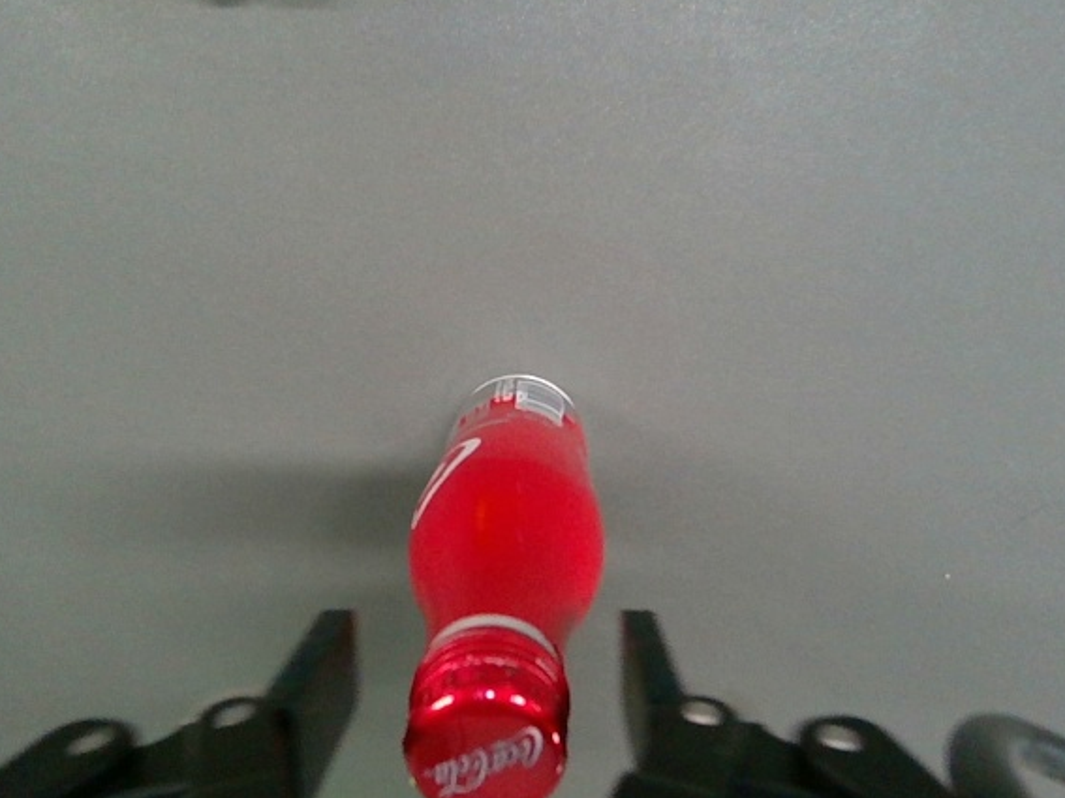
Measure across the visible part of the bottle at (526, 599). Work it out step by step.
Actual size ~ 3.8 cm
Edge pixels: (416, 596), (590, 601)
Apparent size = sqrt((590 - 416)**2 + (601 - 596)**2) = 174 px
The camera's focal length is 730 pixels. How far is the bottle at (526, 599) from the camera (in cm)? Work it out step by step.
Depth = focal length * actual size / apparent size = 730 * 3.8 / 174 = 15.9 cm
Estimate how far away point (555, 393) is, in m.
0.280
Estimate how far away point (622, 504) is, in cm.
29.9
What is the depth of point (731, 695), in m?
0.319
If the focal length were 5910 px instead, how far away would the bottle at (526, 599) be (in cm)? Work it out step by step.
Depth = focal length * actual size / apparent size = 5910 * 3.8 / 174 = 129.1 cm
